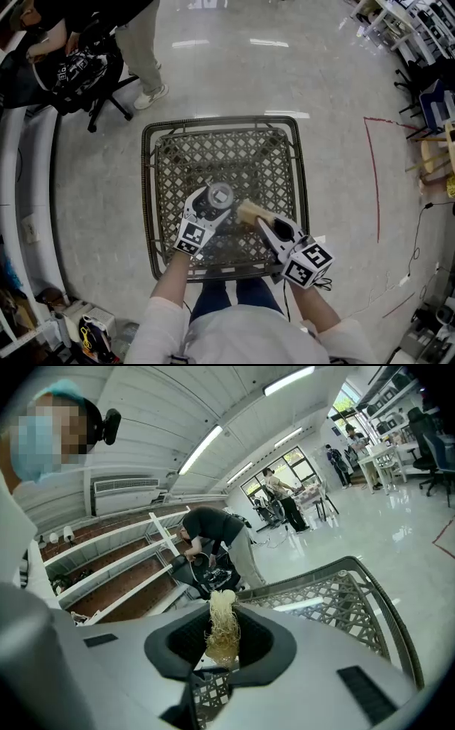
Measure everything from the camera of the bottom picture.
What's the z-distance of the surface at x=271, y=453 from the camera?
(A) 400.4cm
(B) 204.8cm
(A)
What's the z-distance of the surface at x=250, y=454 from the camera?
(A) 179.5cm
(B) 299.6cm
(B)
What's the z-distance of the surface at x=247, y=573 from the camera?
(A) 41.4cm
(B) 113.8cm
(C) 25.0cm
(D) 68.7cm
(B)
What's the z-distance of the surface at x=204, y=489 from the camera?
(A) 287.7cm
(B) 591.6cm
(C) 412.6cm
(C)
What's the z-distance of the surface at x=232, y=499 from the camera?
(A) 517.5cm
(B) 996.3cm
(A)
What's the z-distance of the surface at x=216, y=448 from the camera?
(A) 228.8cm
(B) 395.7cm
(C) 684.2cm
(A)
